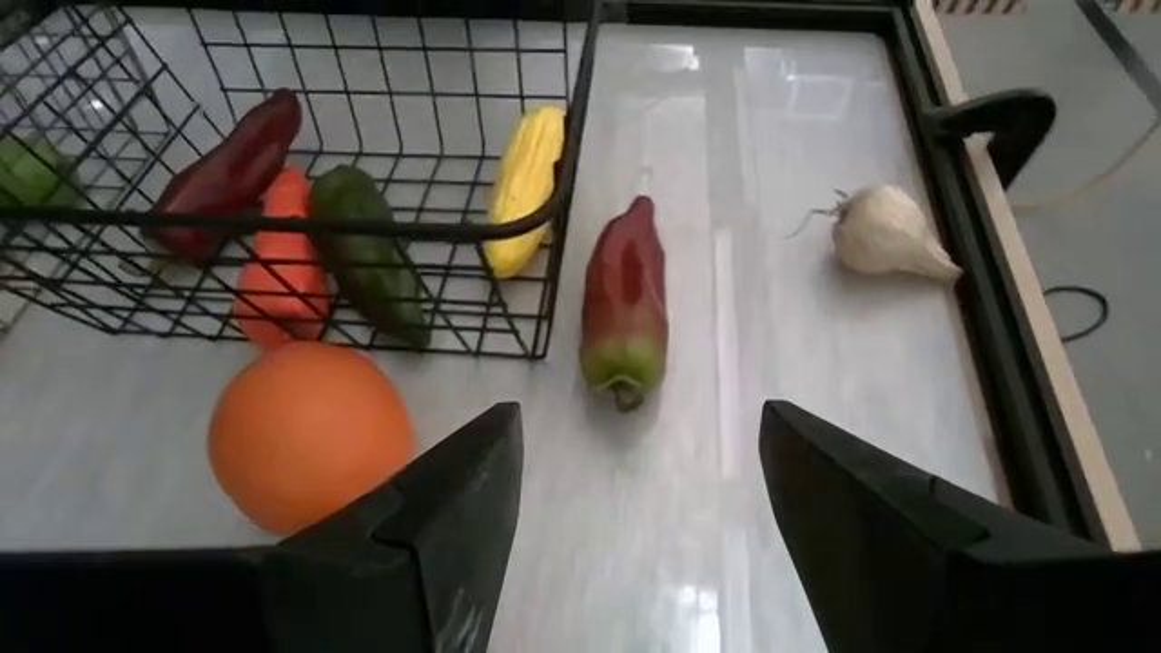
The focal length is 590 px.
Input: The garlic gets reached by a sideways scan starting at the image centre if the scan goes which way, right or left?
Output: right
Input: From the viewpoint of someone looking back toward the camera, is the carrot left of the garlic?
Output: no
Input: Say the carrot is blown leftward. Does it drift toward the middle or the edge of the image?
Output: the edge
